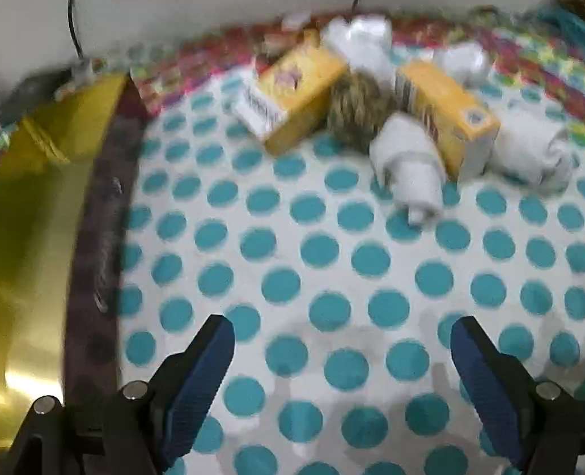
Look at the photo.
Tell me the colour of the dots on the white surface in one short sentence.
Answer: The dots are teal.
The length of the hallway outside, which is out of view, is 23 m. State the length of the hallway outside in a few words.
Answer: 23 m
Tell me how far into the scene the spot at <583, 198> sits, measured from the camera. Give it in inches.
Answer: 8.0 inches
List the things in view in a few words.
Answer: Gripper fingers, dotted cloth, container, small boxes, crumpled pieces
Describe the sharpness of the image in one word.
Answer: Blurry
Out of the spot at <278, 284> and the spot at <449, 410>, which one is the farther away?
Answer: The spot at <278, 284>
